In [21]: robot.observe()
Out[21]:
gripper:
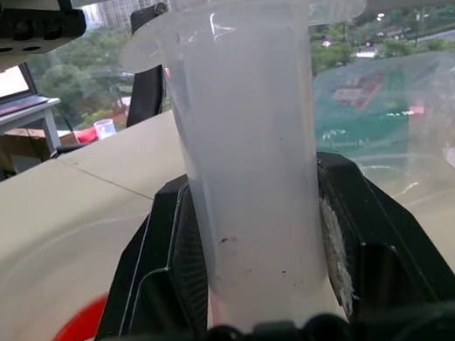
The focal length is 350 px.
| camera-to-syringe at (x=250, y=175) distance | 3.0 inches |
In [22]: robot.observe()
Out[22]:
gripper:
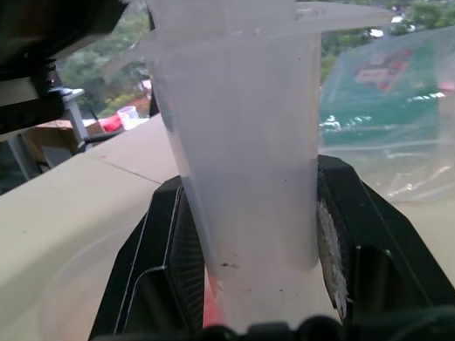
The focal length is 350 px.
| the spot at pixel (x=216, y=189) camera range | 2.9 inches |
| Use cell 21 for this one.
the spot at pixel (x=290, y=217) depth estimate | 3.2 inches |
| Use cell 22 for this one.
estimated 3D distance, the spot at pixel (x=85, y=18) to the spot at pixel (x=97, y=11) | 0.2 inches |
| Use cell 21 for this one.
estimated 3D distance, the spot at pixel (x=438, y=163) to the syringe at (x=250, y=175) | 12.9 inches |
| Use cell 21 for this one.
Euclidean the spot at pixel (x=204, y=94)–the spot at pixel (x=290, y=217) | 1.3 inches |
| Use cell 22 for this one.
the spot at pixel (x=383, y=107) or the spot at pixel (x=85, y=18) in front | The spot at pixel (x=85, y=18) |
